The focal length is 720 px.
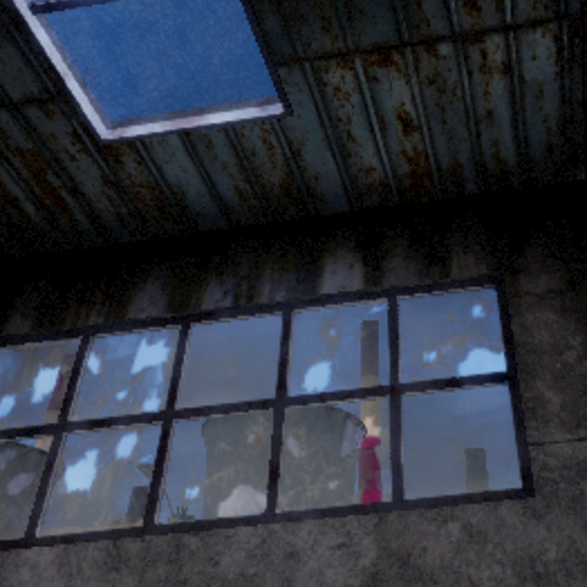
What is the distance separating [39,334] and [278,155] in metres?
3.28

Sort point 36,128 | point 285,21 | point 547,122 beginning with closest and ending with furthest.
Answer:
point 285,21, point 547,122, point 36,128

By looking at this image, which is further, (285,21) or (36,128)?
(36,128)

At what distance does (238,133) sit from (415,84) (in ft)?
6.15

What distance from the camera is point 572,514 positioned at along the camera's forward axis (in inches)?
233

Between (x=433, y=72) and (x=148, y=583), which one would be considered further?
(x=148, y=583)

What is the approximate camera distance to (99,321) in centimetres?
836

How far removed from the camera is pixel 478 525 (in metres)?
6.14

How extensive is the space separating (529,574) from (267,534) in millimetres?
2163

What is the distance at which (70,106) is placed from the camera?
715 centimetres

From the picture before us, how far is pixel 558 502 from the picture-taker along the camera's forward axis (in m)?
6.00

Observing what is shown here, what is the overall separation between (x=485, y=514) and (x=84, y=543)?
11.4 feet

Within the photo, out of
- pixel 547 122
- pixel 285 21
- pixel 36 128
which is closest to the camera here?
pixel 285 21

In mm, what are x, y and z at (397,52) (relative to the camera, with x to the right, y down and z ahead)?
(929, -2182, 6194)

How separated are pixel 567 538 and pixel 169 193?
16.7 ft

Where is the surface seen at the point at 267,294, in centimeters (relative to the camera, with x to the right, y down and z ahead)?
(-23, -5, 785)

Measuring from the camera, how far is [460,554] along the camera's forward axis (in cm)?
610

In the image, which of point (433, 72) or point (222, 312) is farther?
point (222, 312)

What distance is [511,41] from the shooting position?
19.5 feet

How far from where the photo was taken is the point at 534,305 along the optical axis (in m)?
6.81

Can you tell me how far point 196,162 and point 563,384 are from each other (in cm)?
423

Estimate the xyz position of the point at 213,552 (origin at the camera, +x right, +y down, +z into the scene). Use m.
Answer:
(-0.58, 2.03, 6.79)

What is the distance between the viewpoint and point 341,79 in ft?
21.4
